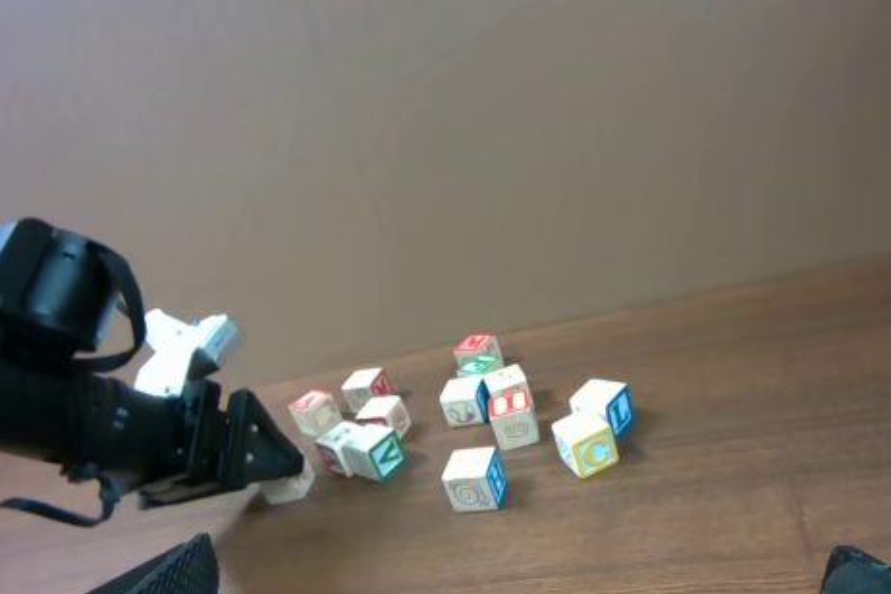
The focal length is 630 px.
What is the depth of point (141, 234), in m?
0.638
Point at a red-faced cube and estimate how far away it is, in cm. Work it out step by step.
Position in the image: (513, 423)
Edges: (506, 394), (519, 447)
Size in pixels = sqrt((519 - 506)^2 + (447 - 394)^2) = 55 px
Real size ≈ 3.9 cm
Depth = focal length * real size / size in pixels = 630 * 3.9 / 55 = 44.7 cm
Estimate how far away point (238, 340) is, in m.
0.465
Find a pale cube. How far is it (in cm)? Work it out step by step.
Position in the image: (475, 475)
Edges: (444, 482), (506, 477)
Size in pixels = sqrt((506 - 444)^2 + (482 - 477)^2) = 62 px
Real size ≈ 3.9 cm
Depth = focal length * real size / size in pixels = 630 * 3.9 / 62 = 39.6 cm
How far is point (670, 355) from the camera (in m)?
0.515
